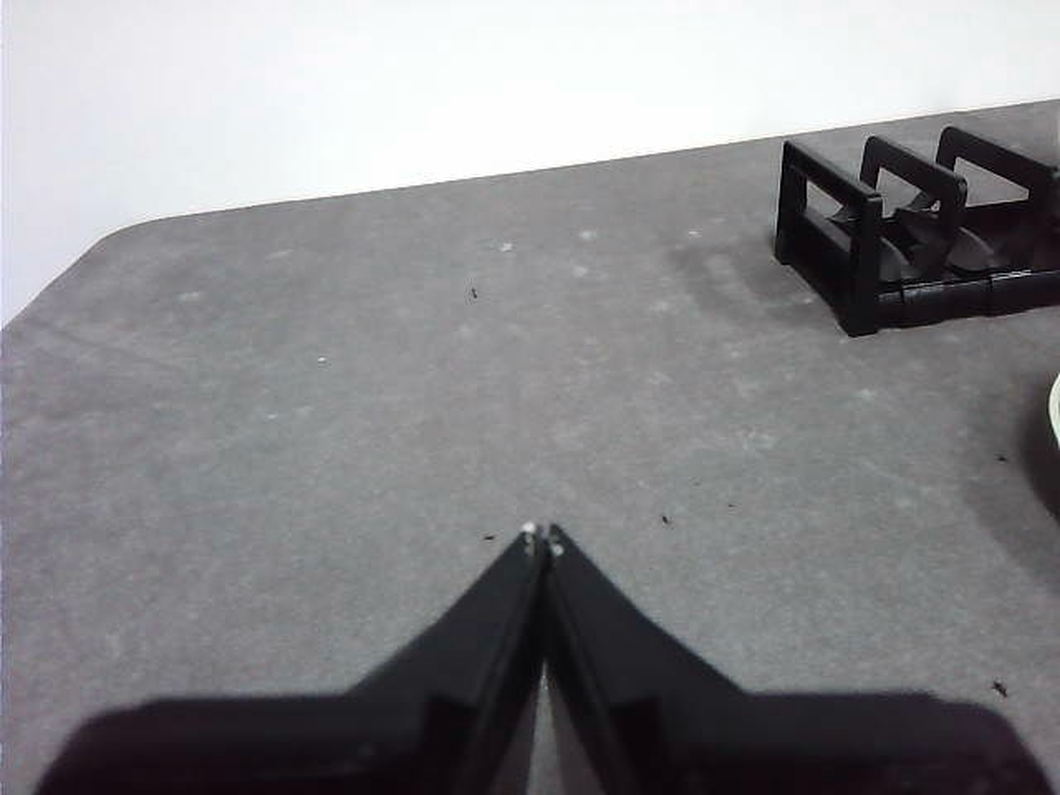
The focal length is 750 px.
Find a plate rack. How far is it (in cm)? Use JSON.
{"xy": [901, 231], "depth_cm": 48.4}
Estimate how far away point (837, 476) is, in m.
0.327
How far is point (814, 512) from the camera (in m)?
0.310
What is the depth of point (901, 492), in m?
0.314
